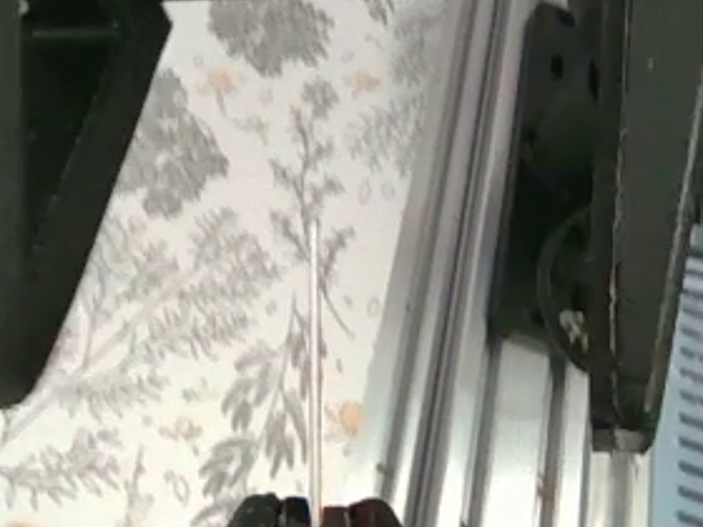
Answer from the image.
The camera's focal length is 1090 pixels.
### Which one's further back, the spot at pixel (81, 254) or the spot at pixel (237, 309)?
the spot at pixel (237, 309)

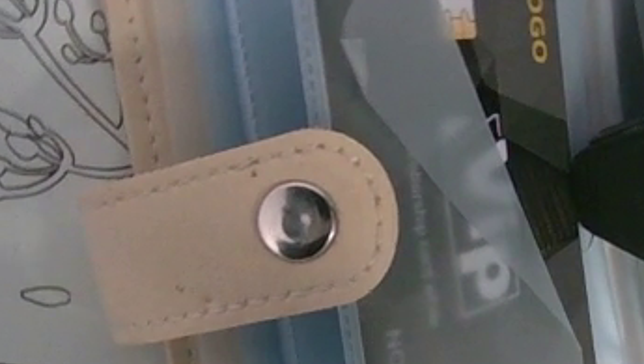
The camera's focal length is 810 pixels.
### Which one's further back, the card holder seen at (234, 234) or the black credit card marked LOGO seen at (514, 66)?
the black credit card marked LOGO

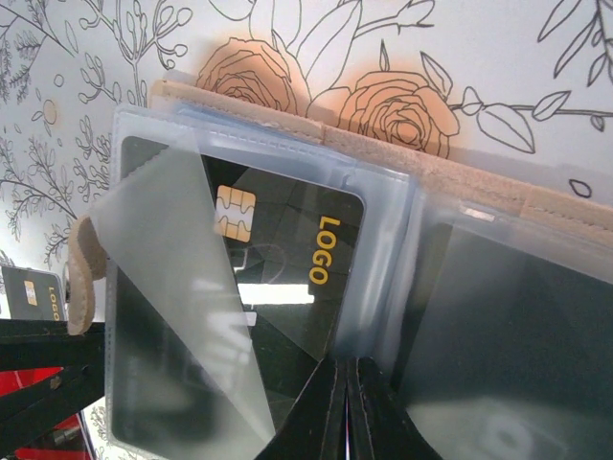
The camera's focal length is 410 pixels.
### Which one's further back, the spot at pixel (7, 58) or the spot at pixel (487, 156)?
the spot at pixel (7, 58)

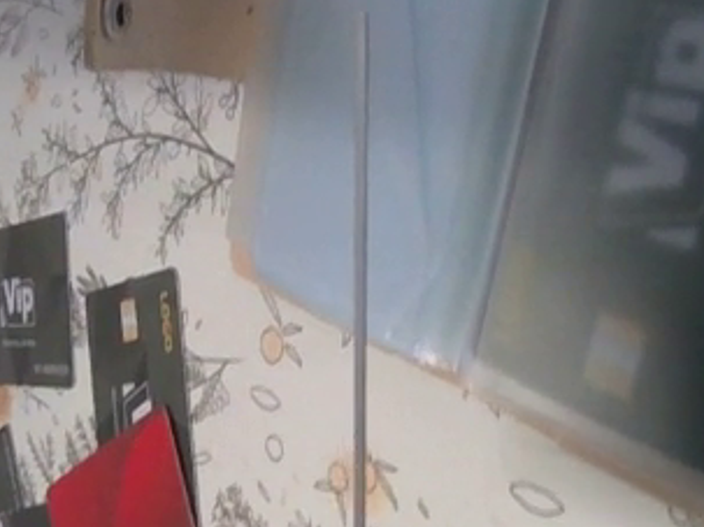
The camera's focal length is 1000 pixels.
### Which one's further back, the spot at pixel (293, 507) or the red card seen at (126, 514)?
the red card seen at (126, 514)

